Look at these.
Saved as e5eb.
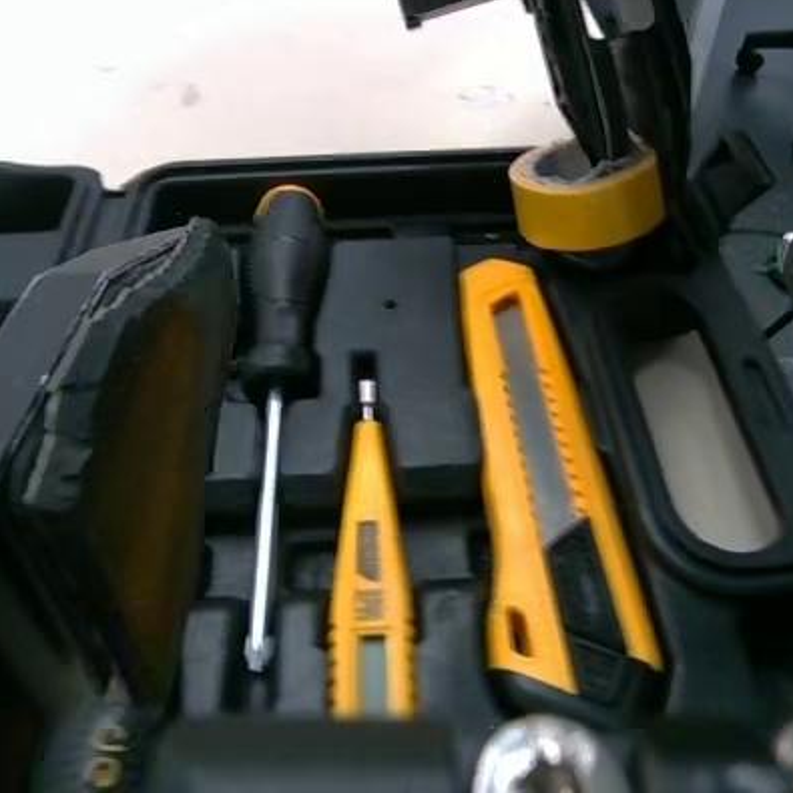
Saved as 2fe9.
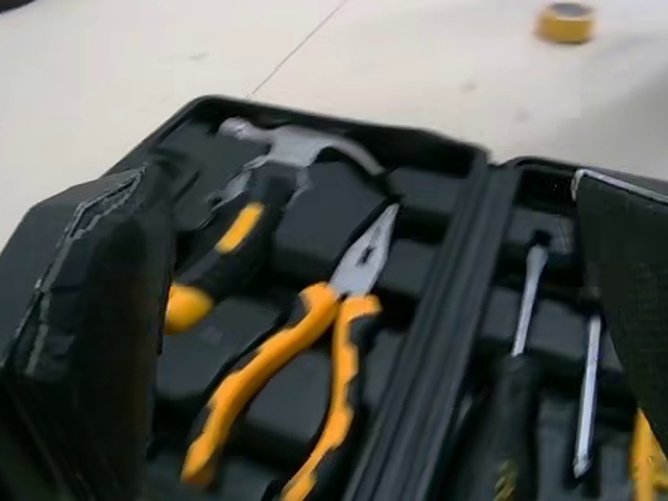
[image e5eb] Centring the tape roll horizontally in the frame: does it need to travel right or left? Left
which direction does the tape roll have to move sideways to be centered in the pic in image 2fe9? Left
